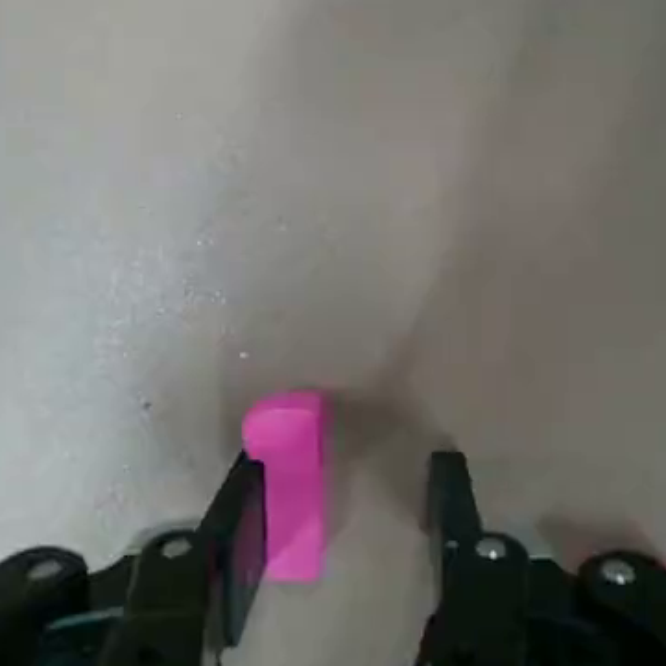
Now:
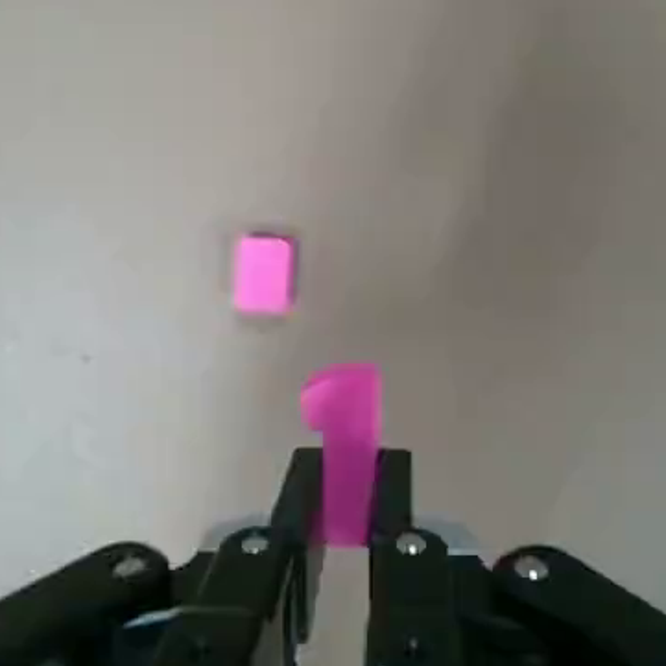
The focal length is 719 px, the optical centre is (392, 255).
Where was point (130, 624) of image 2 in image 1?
on the gripper
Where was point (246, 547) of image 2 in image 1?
on the gripper
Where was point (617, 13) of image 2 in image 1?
out of view
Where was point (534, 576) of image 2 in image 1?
on the gripper
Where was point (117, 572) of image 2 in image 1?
on the gripper
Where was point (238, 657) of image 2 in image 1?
on the gripper
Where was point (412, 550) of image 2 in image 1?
on the gripper
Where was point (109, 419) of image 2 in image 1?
out of view
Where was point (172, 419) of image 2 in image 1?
out of view
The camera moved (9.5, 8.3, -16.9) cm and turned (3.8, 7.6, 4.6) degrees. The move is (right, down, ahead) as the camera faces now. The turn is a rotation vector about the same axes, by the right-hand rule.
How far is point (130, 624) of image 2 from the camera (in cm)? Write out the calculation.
Same point in image 1: it moves with the camera, so can't triangulate
Depth ≈ 9.9 cm
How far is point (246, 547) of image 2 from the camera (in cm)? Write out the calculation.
Same point in image 1: it moves with the camera, so can't triangulate
Depth ≈ 10.7 cm
